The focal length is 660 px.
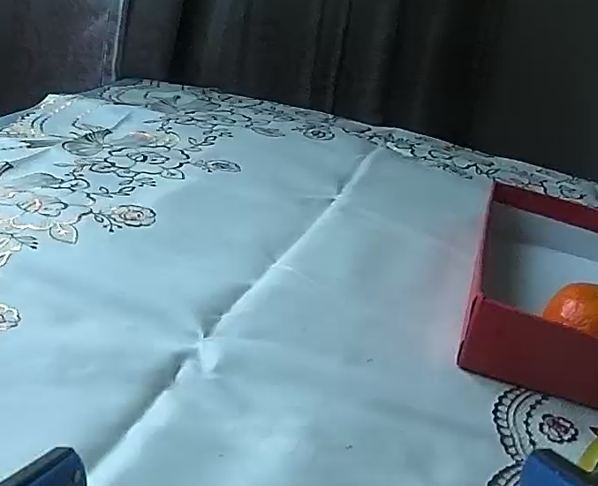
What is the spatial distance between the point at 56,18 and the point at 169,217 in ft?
1.514

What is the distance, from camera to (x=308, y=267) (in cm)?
33.2

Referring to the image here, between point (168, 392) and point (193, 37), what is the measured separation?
1.954 ft

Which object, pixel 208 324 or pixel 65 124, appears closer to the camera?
pixel 208 324

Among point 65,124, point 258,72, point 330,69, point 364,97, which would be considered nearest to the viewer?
point 65,124

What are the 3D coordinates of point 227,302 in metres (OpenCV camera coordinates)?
(-0.032, 0.026, 0.290)

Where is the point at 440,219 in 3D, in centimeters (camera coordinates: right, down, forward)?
(9.2, -1.6, 42.6)

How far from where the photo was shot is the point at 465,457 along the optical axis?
219 millimetres

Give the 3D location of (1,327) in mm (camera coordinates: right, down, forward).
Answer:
(-120, 32, 244)

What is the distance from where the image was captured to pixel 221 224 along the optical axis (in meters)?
0.367

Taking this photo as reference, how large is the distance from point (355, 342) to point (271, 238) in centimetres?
10.3

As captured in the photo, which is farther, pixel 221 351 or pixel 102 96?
pixel 102 96

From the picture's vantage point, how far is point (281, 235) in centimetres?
36.6

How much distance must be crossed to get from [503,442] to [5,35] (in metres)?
0.744

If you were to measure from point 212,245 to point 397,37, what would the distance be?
918 millimetres

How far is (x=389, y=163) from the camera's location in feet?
1.679

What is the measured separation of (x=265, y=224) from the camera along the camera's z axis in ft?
1.235

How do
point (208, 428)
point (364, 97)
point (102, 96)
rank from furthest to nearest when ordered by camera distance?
1. point (364, 97)
2. point (102, 96)
3. point (208, 428)

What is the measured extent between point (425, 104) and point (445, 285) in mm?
938

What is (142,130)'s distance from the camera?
506 mm

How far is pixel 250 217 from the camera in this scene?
381mm

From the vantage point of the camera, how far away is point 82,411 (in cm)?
21.0

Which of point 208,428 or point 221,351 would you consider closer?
point 208,428
